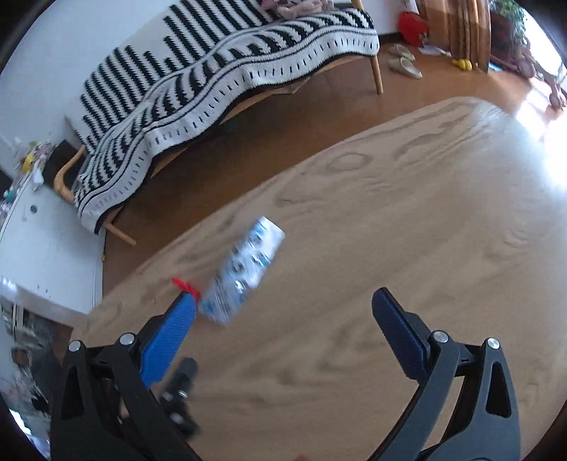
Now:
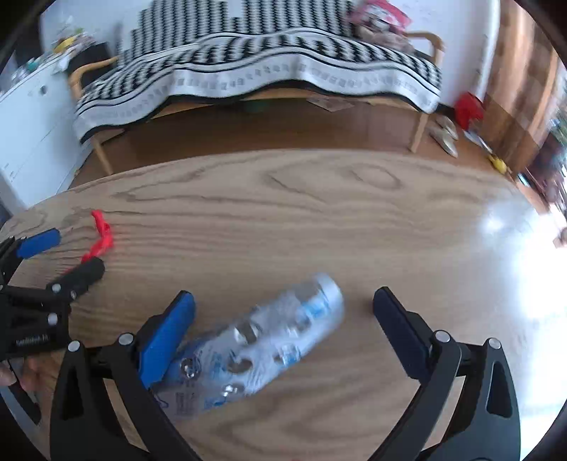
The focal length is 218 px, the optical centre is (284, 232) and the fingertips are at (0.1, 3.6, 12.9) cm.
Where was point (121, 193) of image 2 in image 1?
[182, 257]
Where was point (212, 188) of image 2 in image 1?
[247, 226]
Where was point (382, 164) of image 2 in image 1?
[350, 148]
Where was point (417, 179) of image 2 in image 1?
[380, 146]
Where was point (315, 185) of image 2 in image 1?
[311, 190]
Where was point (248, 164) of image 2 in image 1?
[261, 196]
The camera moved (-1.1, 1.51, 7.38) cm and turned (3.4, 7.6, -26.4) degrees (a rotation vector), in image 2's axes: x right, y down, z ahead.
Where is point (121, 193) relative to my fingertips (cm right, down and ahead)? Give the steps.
In image 1: (182, 257)
Lens distortion: too large to triangulate
Depth by eye ~ 16.7 cm
Right of the camera ~ -16.0 cm
Down from the camera ~ -3.8 cm
From the fingertips = (right, down, depth) - fingertips = (-16.0, -3.8, 16.7) - (0.1, 3.6, 12.9) = (-16.1, -7.4, 3.8) cm
Is that point where the fingertips would close? no
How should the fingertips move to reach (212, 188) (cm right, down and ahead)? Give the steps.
In image 1: (247, 226)
Lens distortion: small
With the camera's turn undone = (247, 226) rotated by (-3.4, -7.6, 26.4) degrees = (221, 216)
Shift in y = 216 - 188 = 28 px
Pixels from centre = 216 - 232 = -16 px
Depth = (focal length * move down - pixels from centre * move ahead) / shift = (218 * 1.51 - (-16) * 7.38) / 28 = (329.18 - (-118.08)) / 28 = 447.26 / 28 = 16.0 cm
Right of the camera ~ -5.6 cm
Down from the camera ~ -3.4 cm
From the fingertips = (right, down, depth) - fingertips = (-5.6, -3.4, 16.0) - (0.1, 3.6, 12.9) = (-5.7, -7.0, 3.1) cm
Is that point where the fingertips would close? no
